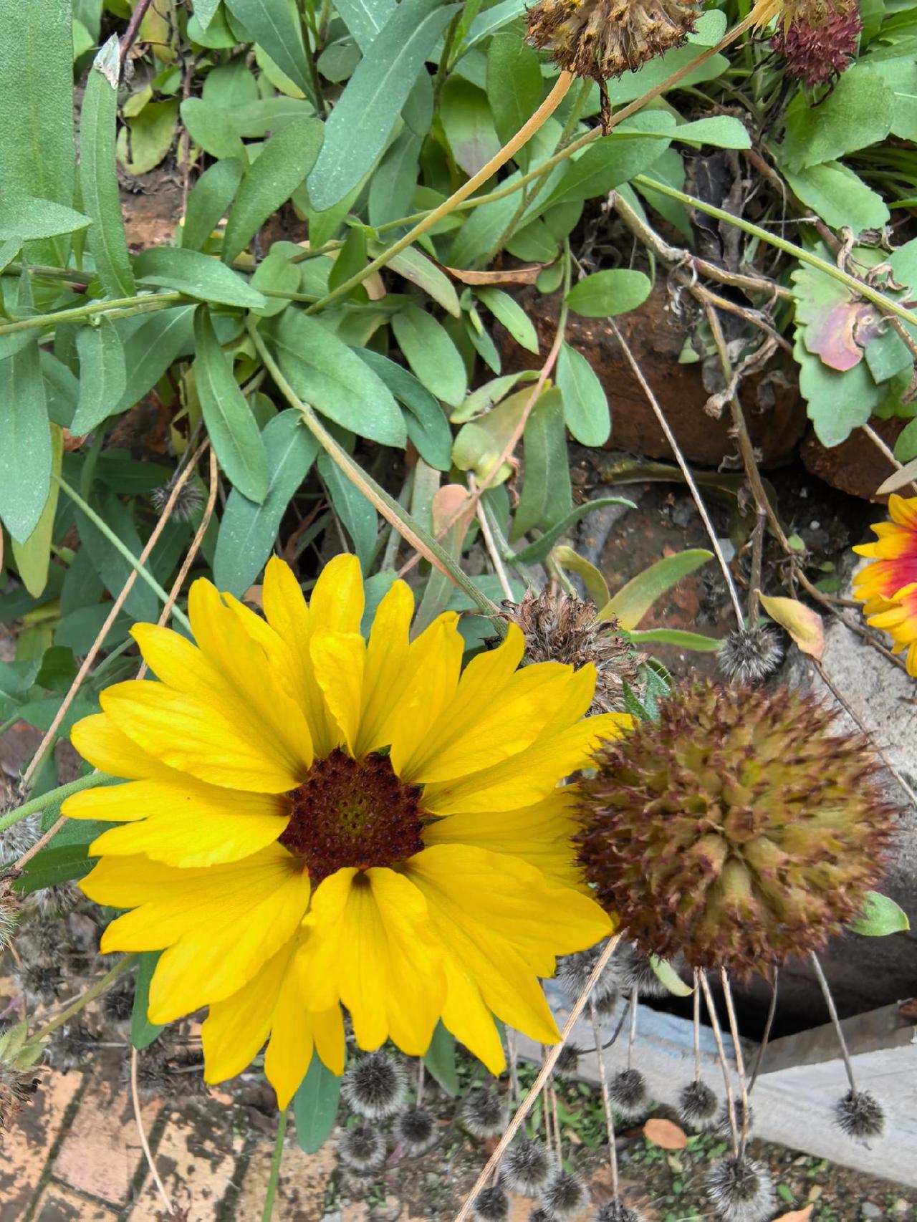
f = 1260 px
<question>Is the breadth of the dark red flower center smaller than 4 cm?
1: Yes
2: No</question>
<answer>1</answer>
<question>What's the minimum gripper opening that fits around the fuzzy seed pod seen at <735, 827>?
1: 3.8 cm
2: 2.5 cm
3: 5.9 cm
4: 1.6 cm</question>
<answer>1</answer>
<question>Which is farther from the spot the photo was taken from, the fuzzy seed pod seen at <735, 827> or the dark red flower center?
1: the fuzzy seed pod
2: the dark red flower center</question>
<answer>2</answer>
